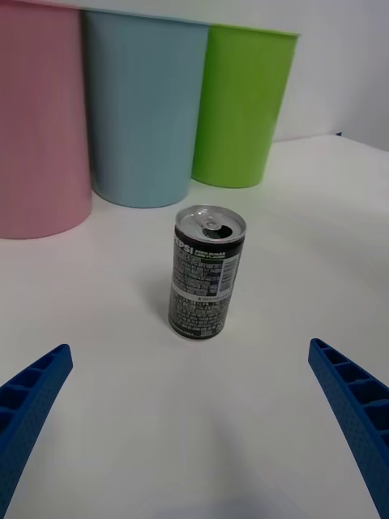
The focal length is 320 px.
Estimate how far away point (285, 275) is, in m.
0.357
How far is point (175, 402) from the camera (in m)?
0.222
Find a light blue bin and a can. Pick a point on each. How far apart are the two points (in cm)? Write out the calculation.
Light blue bin: at (143, 113), depth ≈ 37.7 cm
Can: at (204, 272), depth ≈ 22.5 cm
Offset in the image plane ≈ 19.6 cm
Depth offset = 37.7 - 22.5 = 15.2 cm
Distance = √(offset in the image plane² + depth offset²) = √(19.6² + 15.2²) = 24.8 cm
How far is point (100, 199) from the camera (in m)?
0.467
